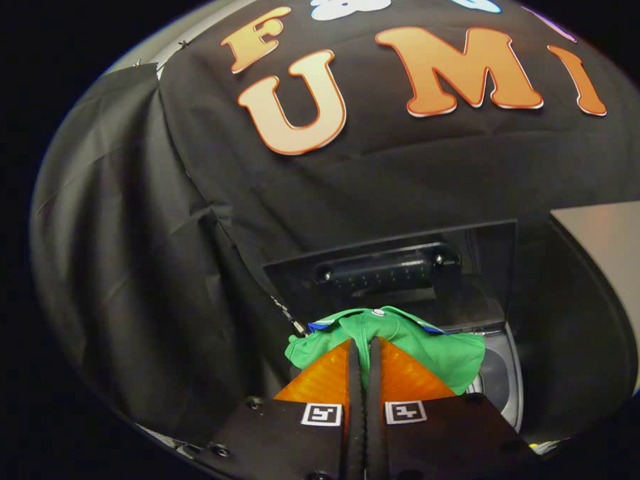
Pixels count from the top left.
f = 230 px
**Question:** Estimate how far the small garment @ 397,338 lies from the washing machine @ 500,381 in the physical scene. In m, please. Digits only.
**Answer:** 0.338

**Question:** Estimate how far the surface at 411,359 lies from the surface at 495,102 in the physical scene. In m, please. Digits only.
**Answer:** 0.618

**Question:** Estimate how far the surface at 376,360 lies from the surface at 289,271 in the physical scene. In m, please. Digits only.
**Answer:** 0.238

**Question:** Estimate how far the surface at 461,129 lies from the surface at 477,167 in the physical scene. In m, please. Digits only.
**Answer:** 0.119

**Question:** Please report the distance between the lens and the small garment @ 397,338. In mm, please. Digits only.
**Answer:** 127

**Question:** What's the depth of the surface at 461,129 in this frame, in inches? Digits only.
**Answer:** 15.8

